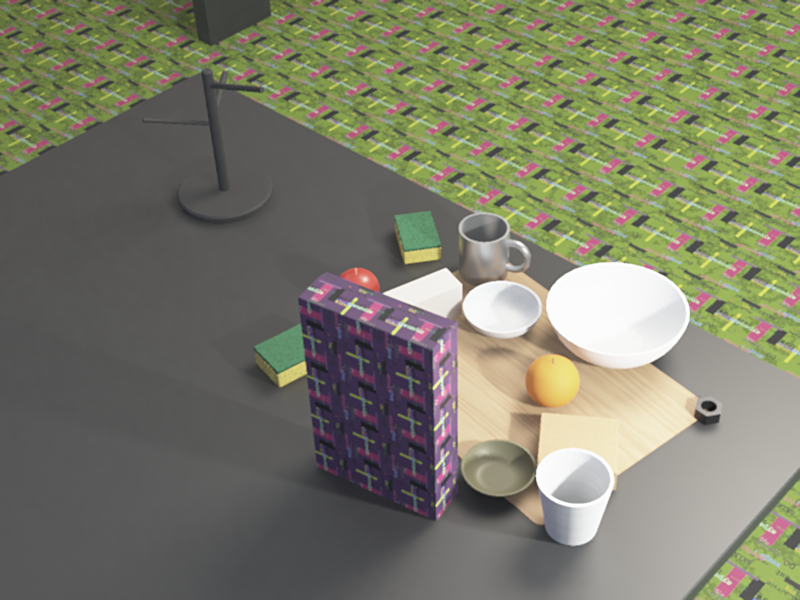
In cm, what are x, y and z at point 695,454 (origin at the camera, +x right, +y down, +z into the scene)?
(36.7, 19.2, 155.8)

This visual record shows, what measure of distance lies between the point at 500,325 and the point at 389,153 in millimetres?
2020

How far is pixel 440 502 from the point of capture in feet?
4.861

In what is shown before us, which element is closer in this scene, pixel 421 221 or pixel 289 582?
pixel 289 582

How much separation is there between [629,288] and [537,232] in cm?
165.8

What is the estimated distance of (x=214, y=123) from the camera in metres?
1.905

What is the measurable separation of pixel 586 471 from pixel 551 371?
167mm

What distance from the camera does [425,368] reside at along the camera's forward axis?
1.333m

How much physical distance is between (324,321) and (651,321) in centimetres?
54.7

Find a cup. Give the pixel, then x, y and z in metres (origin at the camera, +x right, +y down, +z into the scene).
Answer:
(576,487), at (0.209, 0.222, 1.481)

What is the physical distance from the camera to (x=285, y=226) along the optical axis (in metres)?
1.938

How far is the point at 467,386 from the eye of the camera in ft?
5.440

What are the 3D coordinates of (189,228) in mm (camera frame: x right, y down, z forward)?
(-326, -111, 1942)

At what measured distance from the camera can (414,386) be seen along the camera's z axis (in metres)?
1.361

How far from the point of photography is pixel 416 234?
1.866 metres

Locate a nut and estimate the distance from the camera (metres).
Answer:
(710,406), 1.607 metres

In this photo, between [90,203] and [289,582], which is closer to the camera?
[289,582]

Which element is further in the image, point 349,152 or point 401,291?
point 349,152

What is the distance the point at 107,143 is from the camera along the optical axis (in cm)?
212.9
